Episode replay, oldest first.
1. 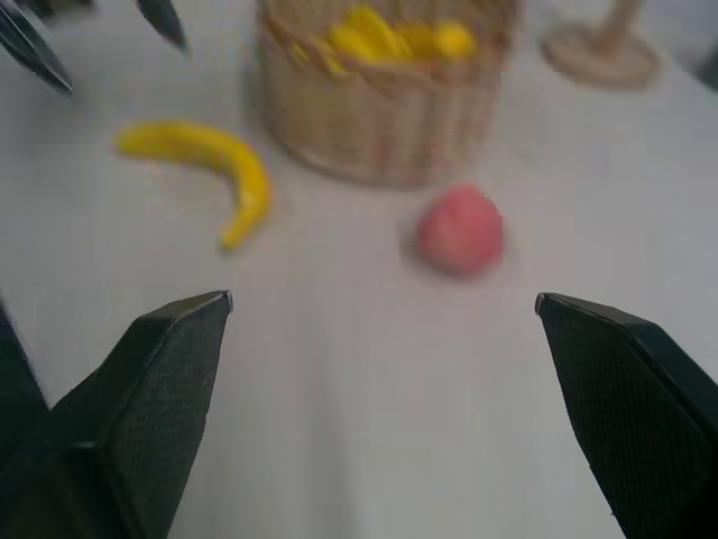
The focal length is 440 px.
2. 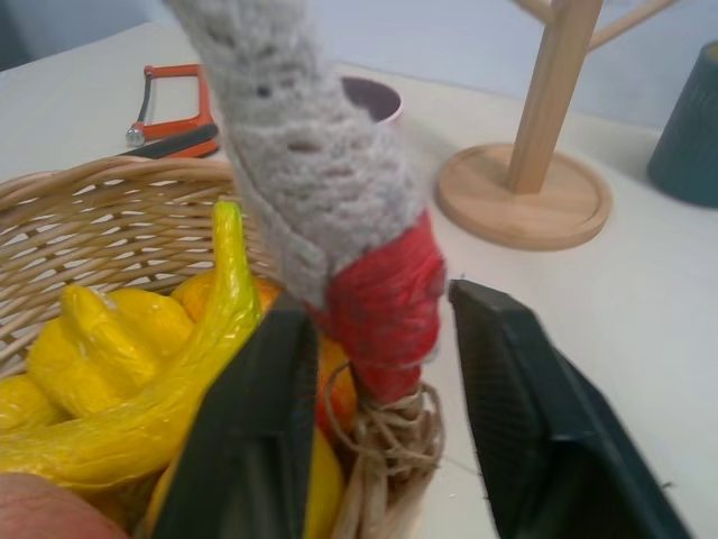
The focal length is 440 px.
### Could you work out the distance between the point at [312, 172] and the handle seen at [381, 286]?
0.020 m.

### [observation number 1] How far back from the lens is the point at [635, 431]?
0.068 m.

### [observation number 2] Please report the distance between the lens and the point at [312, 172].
0.061 m.

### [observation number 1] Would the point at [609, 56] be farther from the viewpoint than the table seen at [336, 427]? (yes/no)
Yes.

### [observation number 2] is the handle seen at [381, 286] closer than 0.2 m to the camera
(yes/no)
Yes.

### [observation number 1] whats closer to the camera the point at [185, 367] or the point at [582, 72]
The point at [185, 367].

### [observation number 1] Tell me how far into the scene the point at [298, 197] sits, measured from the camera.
0.350 m.

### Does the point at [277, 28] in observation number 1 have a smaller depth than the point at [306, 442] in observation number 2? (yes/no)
No.

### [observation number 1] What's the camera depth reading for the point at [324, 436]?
0.248 m.

